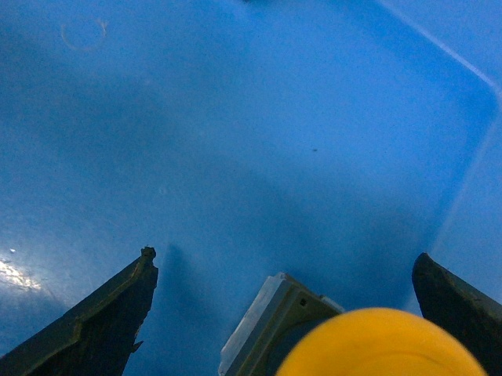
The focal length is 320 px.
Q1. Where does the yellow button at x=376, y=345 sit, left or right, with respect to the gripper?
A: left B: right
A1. B

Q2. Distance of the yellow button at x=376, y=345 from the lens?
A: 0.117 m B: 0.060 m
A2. B

